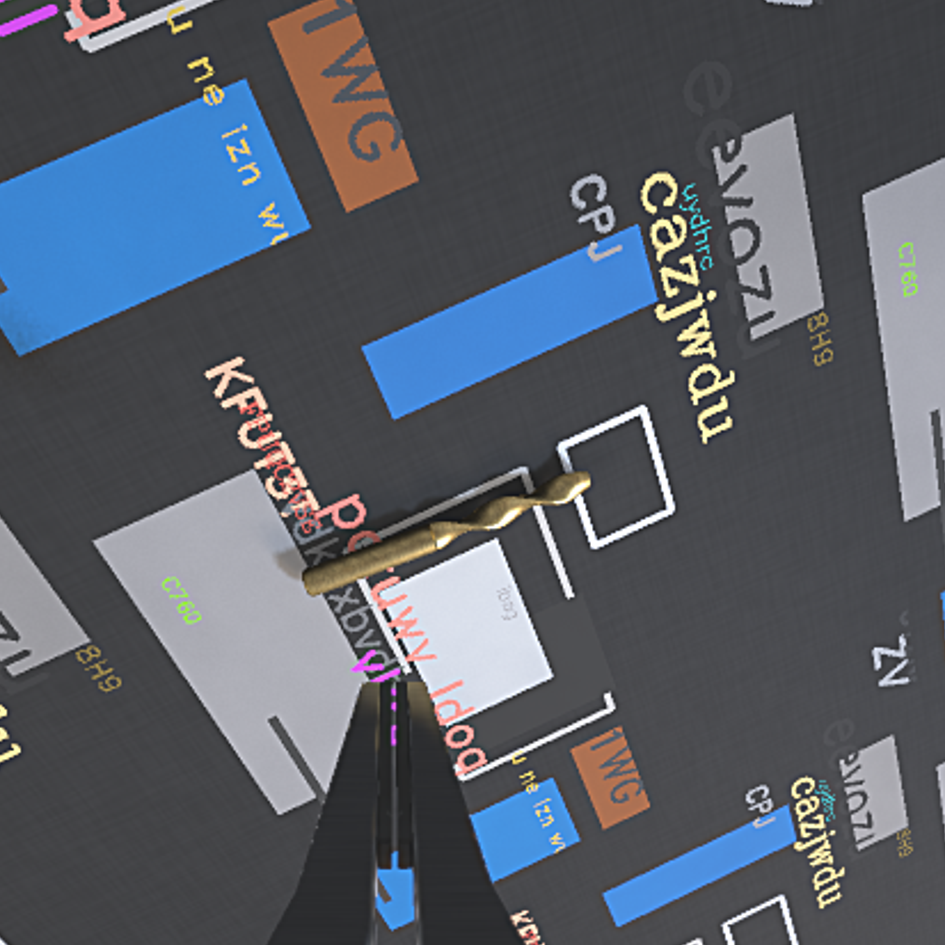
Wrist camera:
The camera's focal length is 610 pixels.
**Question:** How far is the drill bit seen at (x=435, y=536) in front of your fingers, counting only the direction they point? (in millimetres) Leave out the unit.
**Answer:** 66

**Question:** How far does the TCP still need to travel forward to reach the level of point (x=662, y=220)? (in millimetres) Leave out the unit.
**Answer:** 76

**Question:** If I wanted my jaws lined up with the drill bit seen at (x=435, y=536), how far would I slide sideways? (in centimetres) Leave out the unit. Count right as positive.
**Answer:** 1.3

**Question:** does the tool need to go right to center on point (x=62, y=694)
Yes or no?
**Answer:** no

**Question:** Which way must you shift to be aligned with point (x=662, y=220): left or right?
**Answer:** right

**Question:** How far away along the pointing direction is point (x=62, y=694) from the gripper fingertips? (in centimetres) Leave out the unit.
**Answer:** 6.0

